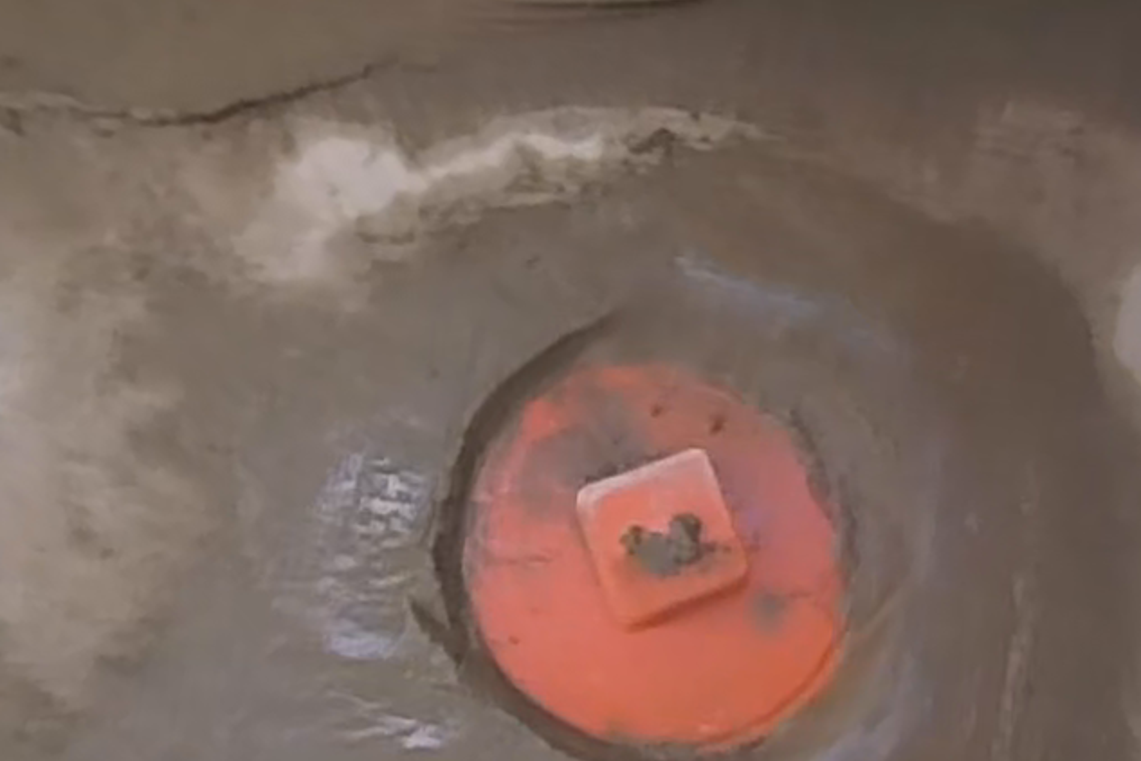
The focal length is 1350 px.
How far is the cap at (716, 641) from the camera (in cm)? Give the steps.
Opposite edges: (462, 554), (842, 554)
Actual size ≈ 15.5 cm
Size in the image = 842 - 462 = 380 px
Depth = focal length × actual size / size in the image = 1350 × 15.5 / 380 = 55.1 cm
